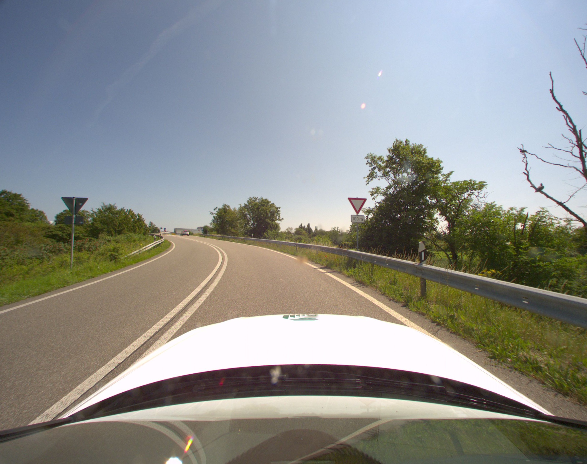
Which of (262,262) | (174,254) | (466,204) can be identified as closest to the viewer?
(466,204)

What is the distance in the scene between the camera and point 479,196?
341 inches

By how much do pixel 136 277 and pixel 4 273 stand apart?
495 centimetres

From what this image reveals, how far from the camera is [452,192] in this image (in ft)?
29.5

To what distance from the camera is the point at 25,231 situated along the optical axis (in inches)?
701

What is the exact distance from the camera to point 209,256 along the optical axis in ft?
47.2

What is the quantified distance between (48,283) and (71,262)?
4.31 metres

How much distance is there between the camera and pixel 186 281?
23.6ft

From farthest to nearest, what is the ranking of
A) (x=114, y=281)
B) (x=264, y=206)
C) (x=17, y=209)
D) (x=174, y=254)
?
(x=17, y=209) > (x=264, y=206) > (x=174, y=254) > (x=114, y=281)

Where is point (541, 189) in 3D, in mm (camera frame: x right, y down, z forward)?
(7022, -1176, 6330)

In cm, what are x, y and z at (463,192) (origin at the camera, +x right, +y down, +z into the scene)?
(635, -144, 842)

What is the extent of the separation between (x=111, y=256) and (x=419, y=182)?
15.7 metres

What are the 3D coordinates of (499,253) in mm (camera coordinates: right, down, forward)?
(5986, 655, 6501)

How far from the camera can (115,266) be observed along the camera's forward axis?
975cm

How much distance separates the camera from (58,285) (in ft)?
21.7

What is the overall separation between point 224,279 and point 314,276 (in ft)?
9.88

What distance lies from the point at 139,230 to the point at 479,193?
130ft

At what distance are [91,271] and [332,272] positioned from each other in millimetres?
9332

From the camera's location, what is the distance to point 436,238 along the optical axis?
28.6 feet

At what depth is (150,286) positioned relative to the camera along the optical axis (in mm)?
6645

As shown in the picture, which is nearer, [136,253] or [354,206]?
[354,206]

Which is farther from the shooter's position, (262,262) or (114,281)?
(262,262)

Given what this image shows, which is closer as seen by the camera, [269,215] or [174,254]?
[174,254]
